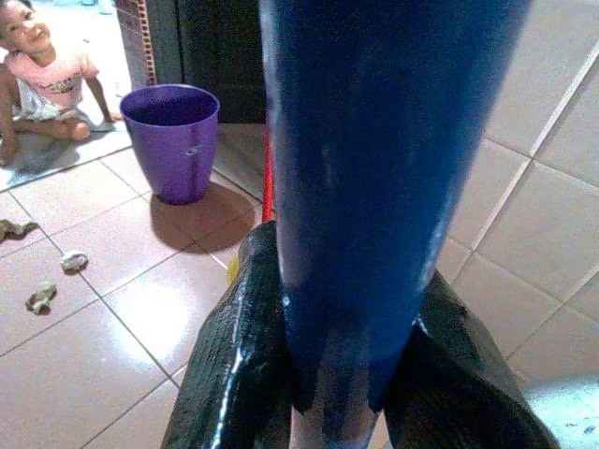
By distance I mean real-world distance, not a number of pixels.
What is the direct line distance between the point at (183, 133) and the point at (111, 273)? Answer in a sentence.
A straight line from the point at (183, 133) to the point at (111, 273) would be 40.7 cm long.

How far does the camera sit from the point at (111, 273)? Answer in a sentence.
In camera coordinates, the point at (111, 273) has a depth of 95.0 cm.

Estimate how far the point at (35, 198) lies from the point at (542, 138) in the physical scene. Answer in a sentence.
distance from the point at (542, 138) to the point at (35, 198) is roughly 127.4 cm

closer one? the point at (406, 398) / the point at (183, 133)
Answer in a sentence.
In this photo, of the point at (406, 398) and the point at (183, 133), the one closer to the camera is the point at (406, 398).

